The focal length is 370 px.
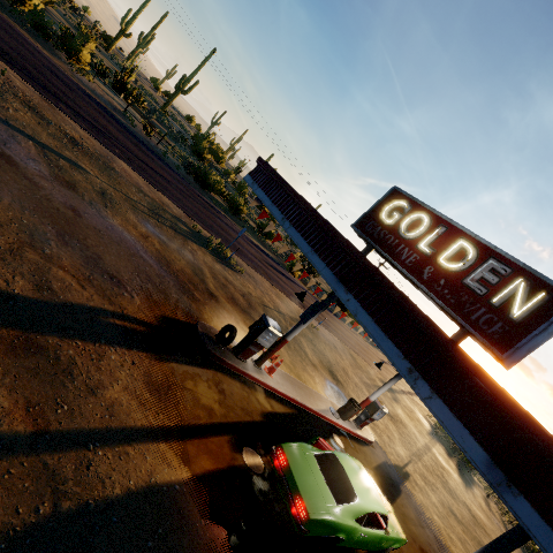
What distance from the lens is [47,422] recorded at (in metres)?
5.03

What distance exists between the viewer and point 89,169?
1371 cm

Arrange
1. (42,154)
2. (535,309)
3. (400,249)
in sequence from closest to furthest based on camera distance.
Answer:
(535,309) < (400,249) < (42,154)

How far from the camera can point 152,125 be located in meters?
35.7

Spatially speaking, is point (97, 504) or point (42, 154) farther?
point (42, 154)

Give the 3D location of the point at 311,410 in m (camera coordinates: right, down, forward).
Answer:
(1.33, 5.05, 13.33)

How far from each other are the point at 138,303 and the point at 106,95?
76.3ft

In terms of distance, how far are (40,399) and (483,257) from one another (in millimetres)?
8060

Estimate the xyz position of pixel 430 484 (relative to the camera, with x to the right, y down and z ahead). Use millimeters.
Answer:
(8672, 11715, 19483)

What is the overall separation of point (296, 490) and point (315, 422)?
20.4ft

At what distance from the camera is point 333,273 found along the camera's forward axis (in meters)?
6.72

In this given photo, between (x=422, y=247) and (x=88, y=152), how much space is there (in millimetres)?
13030

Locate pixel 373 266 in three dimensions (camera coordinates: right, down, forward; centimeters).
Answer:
(161, -14, 607)

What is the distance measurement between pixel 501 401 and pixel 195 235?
16.2 meters

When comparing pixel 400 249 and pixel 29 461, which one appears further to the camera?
pixel 400 249

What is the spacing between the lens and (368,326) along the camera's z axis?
558cm

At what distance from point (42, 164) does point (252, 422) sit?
950cm

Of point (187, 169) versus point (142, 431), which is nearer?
point (142, 431)

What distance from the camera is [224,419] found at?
8.46 metres

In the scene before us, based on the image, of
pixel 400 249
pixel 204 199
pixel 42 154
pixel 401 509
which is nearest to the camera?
pixel 400 249

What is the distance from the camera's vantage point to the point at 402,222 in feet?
30.0

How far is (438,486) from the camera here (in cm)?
2032

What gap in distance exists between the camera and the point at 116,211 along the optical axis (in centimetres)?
1293
